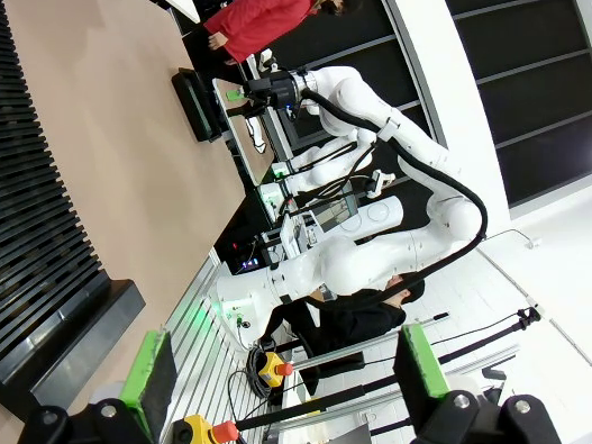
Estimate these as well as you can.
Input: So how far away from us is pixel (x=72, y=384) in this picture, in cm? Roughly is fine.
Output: 23 centimeters.
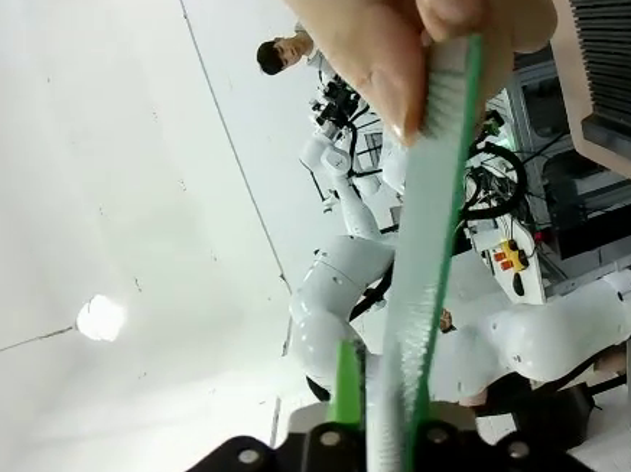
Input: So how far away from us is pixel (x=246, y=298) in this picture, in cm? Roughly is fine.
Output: 570 centimeters.
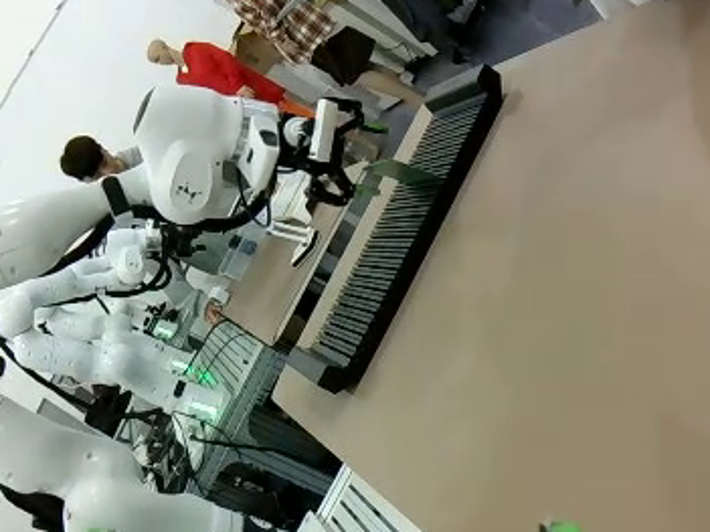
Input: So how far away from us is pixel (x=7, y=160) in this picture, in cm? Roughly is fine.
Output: 474 centimeters.
